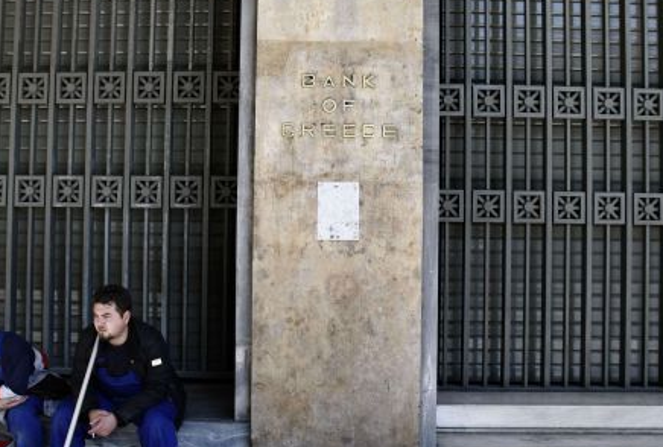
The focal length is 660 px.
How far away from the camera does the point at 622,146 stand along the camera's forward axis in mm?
5918

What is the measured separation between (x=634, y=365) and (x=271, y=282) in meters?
3.41

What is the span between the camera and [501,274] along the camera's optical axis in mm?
5863

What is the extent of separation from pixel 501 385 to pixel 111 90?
433cm

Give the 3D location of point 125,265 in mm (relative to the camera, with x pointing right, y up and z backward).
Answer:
(-1856, -376, -5874)

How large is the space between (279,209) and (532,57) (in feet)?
9.20

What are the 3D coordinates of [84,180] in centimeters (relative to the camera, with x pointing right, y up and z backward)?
(-222, 39, -583)

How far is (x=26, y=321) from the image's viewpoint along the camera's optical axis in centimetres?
589

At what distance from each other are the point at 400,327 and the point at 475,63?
8.37 feet

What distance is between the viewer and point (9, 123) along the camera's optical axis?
5882 millimetres

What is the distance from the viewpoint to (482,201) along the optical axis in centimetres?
580

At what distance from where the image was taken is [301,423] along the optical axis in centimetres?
483

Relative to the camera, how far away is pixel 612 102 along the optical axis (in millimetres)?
5870

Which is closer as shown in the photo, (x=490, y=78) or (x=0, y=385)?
(x=0, y=385)

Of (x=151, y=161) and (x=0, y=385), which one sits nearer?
(x=0, y=385)

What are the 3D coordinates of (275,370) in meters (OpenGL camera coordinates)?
(-0.41, -1.07, -4.83)

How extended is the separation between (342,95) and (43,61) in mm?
3061

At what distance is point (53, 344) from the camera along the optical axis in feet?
19.4

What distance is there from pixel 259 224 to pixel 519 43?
2947 mm

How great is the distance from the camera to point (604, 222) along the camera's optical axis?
5830 millimetres
